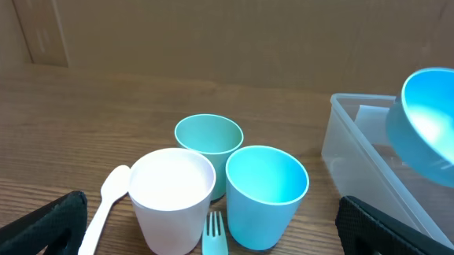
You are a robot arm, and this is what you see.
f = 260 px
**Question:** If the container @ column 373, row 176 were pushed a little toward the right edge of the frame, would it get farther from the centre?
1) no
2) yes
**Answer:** 2)

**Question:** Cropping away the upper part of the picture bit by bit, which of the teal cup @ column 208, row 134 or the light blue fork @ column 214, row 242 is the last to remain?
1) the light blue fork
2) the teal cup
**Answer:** 1)

